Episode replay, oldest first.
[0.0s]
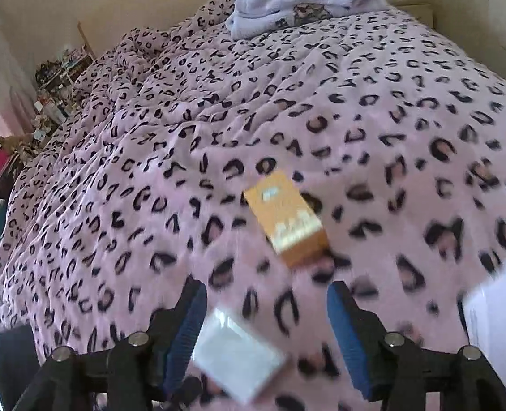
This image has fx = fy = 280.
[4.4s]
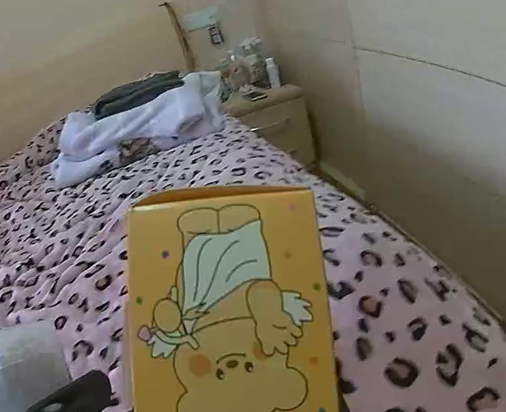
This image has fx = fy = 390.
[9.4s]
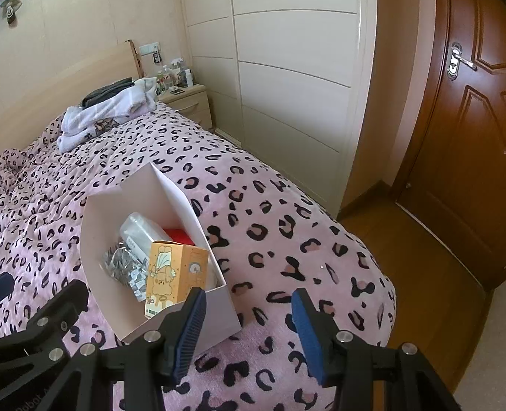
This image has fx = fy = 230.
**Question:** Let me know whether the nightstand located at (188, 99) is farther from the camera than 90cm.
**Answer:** Yes.

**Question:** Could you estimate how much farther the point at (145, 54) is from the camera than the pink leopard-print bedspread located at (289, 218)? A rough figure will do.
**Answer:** 98cm, approximately.

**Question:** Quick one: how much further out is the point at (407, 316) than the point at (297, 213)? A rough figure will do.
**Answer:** It's 28cm farther away.

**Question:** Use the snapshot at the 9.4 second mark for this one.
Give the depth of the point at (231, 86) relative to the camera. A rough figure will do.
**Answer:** The camera is 133cm from the point at (231, 86).

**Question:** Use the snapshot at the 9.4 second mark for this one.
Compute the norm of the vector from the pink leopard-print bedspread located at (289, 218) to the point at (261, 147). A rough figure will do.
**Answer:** I get 105cm.

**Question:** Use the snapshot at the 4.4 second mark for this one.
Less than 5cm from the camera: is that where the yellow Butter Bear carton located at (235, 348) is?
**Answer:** No.

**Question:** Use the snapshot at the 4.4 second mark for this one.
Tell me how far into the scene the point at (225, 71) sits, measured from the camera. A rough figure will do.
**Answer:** It's 188cm away.

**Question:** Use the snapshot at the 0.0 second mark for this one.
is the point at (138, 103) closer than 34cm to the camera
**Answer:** No.

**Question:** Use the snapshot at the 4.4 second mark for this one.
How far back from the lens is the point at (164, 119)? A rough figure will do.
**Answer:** About 107cm.

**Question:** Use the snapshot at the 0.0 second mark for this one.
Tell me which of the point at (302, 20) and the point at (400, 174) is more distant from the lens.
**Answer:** It's the point at (302, 20).

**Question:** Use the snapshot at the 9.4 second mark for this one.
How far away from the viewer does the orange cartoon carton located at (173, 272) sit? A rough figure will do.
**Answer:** Approximately 19cm.

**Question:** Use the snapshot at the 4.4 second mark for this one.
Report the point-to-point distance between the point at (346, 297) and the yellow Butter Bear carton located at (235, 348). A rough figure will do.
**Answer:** Close to 39cm.

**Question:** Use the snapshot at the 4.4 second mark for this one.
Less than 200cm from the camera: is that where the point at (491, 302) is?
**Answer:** Yes.

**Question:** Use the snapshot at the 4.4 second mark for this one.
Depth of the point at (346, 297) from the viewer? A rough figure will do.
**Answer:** Roughly 44cm from the viewpoint.

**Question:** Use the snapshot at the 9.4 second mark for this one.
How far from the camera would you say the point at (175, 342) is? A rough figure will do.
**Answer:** 7cm.

